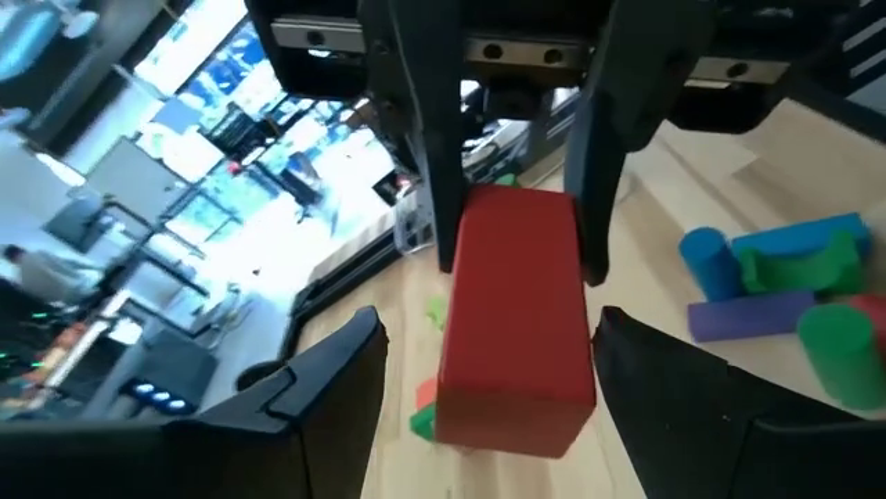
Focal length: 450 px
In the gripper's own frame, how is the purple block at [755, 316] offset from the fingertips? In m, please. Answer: 0.191 m to the right / 0.083 m down / 0.164 m forward.
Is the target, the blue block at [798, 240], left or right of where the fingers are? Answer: Right.
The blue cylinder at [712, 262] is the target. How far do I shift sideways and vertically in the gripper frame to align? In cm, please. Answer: 16.2 cm to the right / 4.9 cm down.
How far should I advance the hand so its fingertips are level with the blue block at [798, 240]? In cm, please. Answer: 19.0 cm.
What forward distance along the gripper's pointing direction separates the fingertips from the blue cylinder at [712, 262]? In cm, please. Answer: 17.5 cm.
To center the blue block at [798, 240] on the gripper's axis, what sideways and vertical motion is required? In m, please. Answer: 0.226 m to the right / 0.039 m down.
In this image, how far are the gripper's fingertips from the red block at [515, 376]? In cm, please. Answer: 2.6 cm.
